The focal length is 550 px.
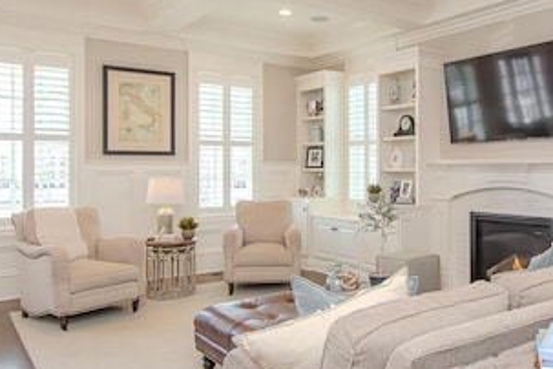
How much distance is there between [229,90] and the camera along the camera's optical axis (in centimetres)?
681

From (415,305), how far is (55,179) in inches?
197

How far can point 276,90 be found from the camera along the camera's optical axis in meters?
7.17

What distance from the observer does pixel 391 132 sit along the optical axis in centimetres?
596

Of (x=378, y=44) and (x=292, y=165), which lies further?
(x=292, y=165)

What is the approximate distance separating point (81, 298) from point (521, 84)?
157 inches

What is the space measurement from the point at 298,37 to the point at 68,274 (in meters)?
3.90

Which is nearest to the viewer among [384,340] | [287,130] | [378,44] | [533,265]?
[384,340]

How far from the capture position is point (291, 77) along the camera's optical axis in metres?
7.27

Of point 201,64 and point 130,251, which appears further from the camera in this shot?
point 201,64

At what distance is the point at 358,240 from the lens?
233 inches

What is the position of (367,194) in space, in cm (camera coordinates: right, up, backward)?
(102, -11, -587)

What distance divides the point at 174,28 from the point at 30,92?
153cm

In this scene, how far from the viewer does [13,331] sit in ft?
15.4

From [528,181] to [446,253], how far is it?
1.19 m

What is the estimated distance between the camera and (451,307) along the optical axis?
5.57 ft

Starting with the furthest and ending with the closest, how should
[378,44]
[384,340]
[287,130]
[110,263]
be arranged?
1. [287,130]
2. [378,44]
3. [110,263]
4. [384,340]

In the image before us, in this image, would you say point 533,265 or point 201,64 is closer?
point 533,265

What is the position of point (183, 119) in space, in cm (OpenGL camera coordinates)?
(-102, 76, -656)

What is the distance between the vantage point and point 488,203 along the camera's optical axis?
4.80m

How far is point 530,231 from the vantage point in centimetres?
439

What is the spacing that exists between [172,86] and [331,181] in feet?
7.10

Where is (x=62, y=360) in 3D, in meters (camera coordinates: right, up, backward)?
(-1.36, -1.15, -3.93)
